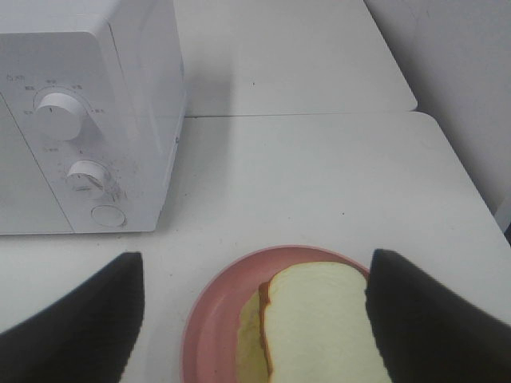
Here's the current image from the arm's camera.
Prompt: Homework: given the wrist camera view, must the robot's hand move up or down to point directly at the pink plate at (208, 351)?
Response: down

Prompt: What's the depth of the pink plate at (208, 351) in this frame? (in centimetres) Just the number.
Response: 36.6

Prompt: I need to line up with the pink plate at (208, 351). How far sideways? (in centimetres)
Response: left 3.9

